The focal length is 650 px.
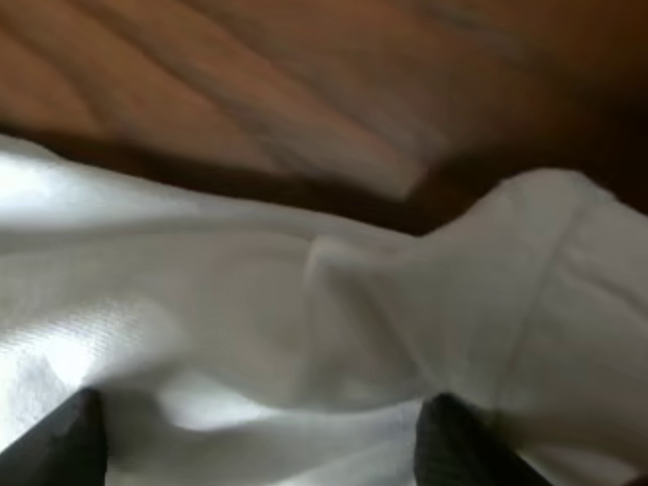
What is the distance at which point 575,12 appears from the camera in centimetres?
8.6

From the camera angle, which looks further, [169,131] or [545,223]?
[169,131]

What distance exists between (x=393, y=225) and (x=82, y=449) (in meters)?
0.06

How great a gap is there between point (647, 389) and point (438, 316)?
0.090ft

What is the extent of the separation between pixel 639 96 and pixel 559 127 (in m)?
0.01

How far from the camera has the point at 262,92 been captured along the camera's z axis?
0.350ft

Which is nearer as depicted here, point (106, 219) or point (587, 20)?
point (587, 20)

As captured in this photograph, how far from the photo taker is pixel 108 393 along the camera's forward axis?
0.362 feet

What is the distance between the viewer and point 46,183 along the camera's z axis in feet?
0.40

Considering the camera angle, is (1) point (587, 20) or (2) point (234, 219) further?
(2) point (234, 219)

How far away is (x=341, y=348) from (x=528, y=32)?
2.06 inches

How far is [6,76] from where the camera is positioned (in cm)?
13.1

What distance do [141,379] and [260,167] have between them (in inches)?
1.63

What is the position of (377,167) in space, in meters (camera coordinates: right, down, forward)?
(0.008, -0.012, 0.101)

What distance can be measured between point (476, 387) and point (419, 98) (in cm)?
4.3

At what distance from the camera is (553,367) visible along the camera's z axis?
3.59 inches

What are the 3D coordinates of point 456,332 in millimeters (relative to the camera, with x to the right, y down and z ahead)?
(19, 13, 95)

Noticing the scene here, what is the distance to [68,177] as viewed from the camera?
0.393ft

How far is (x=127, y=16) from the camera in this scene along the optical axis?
0.12 metres

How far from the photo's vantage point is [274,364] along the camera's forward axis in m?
0.10

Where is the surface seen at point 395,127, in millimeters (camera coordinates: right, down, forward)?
(11, -18, 99)
